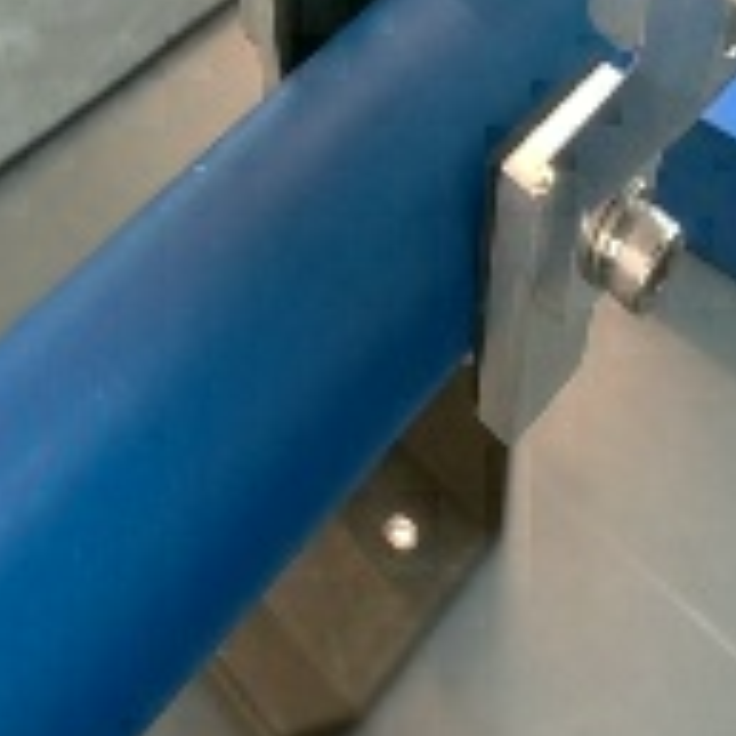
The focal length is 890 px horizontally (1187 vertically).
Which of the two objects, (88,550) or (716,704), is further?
(716,704)

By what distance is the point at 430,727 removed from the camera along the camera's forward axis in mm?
286

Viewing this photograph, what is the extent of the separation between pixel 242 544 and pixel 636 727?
0.22 metres

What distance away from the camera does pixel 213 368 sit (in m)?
0.10

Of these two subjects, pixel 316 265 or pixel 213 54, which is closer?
pixel 316 265

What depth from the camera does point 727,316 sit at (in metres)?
0.36

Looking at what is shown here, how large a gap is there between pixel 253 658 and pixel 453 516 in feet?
0.27

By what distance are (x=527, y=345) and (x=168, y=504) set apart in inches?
1.93

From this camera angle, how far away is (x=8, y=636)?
9.1 cm

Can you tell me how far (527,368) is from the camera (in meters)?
0.12

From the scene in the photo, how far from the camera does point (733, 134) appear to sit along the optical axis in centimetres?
34.2

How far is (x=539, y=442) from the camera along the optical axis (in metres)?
0.34

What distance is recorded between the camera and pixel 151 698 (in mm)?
103

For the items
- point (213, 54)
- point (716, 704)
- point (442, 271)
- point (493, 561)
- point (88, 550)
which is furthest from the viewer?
point (213, 54)

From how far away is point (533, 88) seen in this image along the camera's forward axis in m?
0.12

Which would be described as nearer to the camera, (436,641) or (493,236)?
(493,236)

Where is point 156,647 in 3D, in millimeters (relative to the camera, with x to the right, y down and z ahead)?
(-24, 24, 100)

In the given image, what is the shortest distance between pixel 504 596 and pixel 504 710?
3.2 centimetres

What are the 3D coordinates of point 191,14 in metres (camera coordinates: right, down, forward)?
(-0.092, -0.138, 0.473)

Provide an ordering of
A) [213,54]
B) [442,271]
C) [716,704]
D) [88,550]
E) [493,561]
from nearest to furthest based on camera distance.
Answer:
[88,550], [442,271], [716,704], [493,561], [213,54]

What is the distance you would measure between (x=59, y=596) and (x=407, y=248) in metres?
0.05

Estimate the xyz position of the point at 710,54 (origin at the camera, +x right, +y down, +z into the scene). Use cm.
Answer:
(3.8, -2.6, 9.9)

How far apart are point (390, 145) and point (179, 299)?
31mm
